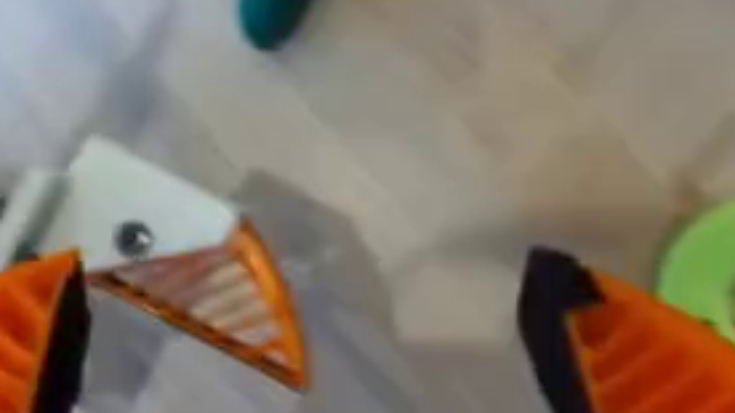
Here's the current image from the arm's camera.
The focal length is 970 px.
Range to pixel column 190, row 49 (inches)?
18.2 in
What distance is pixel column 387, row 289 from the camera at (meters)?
0.452 m
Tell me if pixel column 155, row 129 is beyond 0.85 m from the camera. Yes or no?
No
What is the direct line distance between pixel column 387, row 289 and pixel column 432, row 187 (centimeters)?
5.1 cm
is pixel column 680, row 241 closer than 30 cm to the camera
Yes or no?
No
